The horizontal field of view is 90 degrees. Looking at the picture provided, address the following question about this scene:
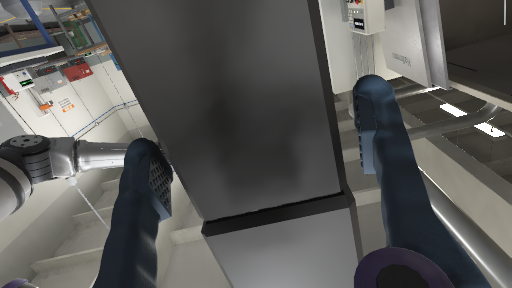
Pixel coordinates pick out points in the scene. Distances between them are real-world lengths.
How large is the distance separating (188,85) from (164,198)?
2.23 inches

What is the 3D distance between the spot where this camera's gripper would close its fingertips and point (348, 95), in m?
7.075

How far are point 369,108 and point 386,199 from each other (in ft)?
0.144

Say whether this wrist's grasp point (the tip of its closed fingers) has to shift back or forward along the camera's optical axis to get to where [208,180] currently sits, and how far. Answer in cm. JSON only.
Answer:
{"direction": "back", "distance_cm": 2.8}

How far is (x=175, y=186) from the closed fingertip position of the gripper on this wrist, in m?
5.098

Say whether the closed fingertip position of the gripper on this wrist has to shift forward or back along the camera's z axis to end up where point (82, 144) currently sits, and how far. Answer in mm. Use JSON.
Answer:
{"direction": "forward", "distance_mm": 503}

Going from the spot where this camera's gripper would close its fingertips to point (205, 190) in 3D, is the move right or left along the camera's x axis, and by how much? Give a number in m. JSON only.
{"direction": "left", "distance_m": 0.020}

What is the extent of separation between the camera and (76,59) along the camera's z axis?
21.038 feet

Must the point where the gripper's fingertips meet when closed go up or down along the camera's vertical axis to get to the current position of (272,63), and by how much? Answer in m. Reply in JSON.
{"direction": "up", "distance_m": 0.019}

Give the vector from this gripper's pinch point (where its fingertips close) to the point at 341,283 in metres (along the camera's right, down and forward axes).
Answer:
(0.046, 0.081, 0.000)

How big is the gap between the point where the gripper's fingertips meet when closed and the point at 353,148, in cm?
511.1

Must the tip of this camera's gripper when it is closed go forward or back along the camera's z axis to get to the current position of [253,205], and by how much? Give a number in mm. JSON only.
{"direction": "back", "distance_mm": 22}

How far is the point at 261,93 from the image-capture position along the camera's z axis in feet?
0.294

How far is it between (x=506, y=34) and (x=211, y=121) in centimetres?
408.1

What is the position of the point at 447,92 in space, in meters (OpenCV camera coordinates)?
(4.633, -1.246, 6.210)

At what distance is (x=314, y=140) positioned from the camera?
0.322ft

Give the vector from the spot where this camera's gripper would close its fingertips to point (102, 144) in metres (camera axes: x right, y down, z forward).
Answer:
(-0.401, 0.008, 0.536)

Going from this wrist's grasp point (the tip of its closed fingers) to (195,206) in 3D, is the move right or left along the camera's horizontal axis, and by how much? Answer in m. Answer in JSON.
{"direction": "left", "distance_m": 0.026}

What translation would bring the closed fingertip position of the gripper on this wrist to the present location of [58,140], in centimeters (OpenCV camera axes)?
(-48.2, -0.1, 49.2)

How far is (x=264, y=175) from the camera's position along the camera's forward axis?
106 mm
